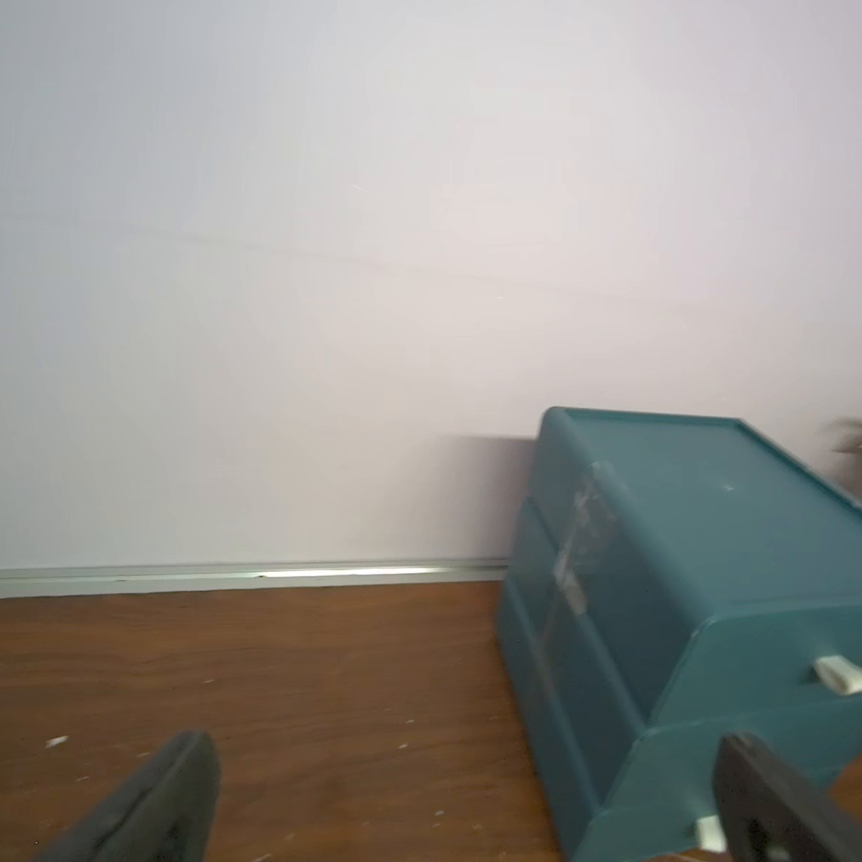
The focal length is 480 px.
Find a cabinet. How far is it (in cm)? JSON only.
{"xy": [718, 596], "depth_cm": 21.2}
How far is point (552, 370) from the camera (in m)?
0.467
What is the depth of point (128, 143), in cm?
32.6
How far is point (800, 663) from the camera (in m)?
0.236
